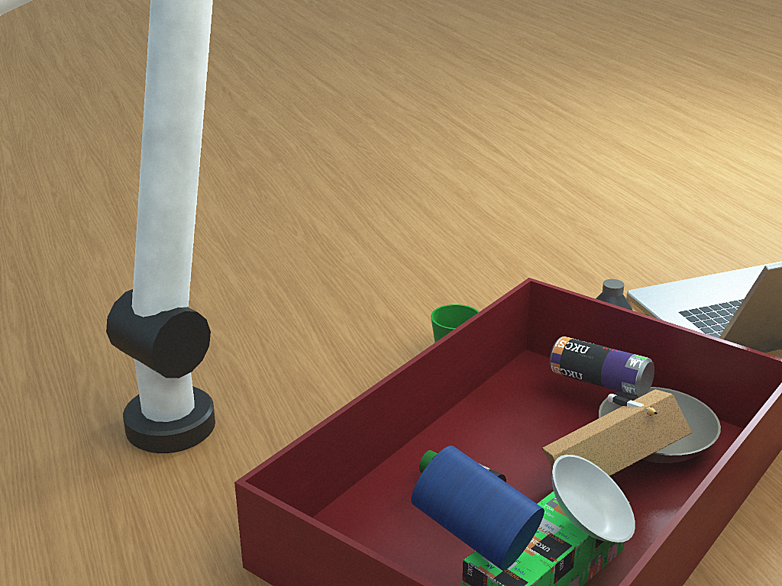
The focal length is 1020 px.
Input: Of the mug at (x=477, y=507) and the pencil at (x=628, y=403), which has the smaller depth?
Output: The mug
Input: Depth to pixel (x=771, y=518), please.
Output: 1.20 meters
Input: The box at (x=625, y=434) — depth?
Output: 1.19 meters
